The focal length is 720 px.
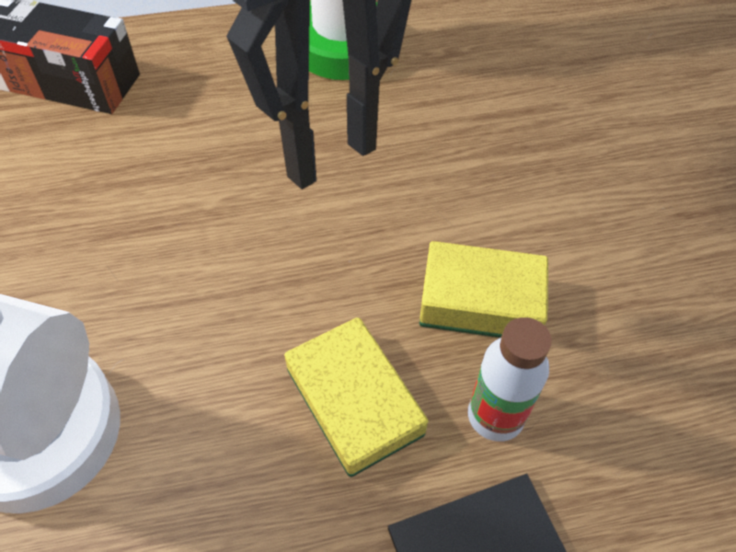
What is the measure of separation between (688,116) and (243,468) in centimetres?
55.1

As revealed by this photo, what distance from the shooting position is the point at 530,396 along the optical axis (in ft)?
1.540

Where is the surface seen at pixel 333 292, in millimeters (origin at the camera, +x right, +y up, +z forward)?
(-29, -13, 601)

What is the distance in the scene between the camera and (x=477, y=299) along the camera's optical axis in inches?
21.87

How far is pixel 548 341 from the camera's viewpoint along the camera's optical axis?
1.456 ft

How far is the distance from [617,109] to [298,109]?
45.3 centimetres

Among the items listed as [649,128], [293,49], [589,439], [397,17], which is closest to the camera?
[293,49]

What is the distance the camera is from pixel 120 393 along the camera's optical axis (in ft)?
1.793

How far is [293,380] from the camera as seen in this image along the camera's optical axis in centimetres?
55.3

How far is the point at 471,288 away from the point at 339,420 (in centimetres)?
14.7

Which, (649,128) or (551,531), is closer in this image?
(551,531)

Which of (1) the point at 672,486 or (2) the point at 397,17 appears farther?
(1) the point at 672,486

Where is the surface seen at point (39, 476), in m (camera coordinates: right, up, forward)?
(-0.217, -0.132, 0.474)

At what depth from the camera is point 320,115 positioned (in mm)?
719

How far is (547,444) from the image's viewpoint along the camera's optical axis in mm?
529

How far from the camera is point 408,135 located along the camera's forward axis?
70.5cm

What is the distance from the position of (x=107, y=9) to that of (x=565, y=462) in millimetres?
2071
